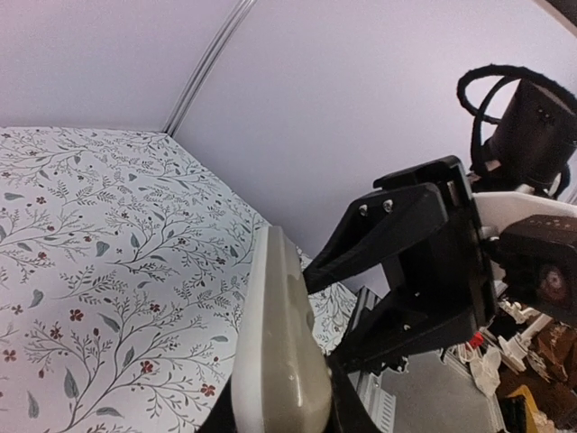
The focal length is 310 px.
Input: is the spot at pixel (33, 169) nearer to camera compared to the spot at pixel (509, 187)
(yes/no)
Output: no
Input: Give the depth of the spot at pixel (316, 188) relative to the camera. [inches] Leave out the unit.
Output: 30.7
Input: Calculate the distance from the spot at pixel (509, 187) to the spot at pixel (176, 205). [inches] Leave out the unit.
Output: 21.5
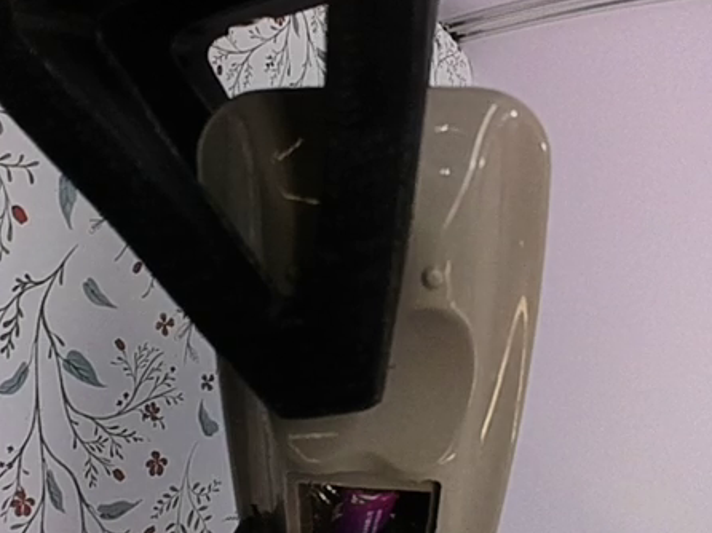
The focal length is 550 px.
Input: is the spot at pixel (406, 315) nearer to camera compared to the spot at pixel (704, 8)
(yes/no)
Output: yes
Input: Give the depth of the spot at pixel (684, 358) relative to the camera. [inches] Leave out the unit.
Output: 21.1
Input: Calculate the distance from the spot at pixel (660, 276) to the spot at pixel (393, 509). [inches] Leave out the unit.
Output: 23.7
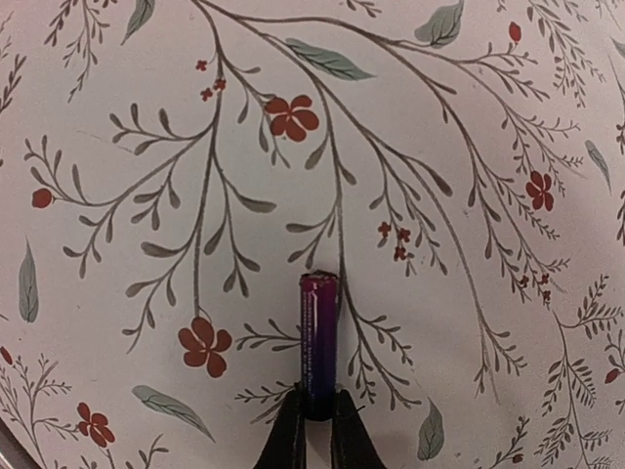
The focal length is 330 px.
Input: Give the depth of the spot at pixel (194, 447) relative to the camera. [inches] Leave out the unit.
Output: 3.7
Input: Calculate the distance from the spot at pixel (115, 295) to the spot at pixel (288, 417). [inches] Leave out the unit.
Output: 2.6
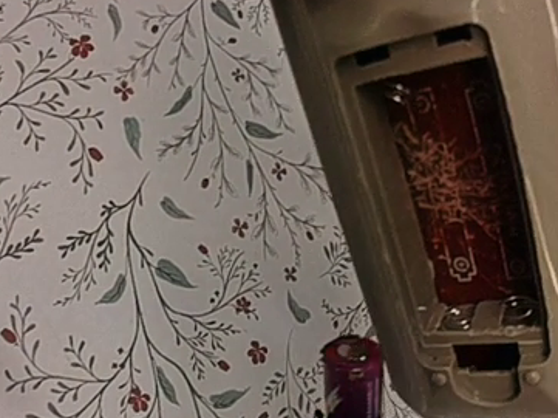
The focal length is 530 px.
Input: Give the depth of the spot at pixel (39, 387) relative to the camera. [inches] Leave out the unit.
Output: 11.3
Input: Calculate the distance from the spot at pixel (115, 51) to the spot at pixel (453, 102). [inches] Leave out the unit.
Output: 13.6
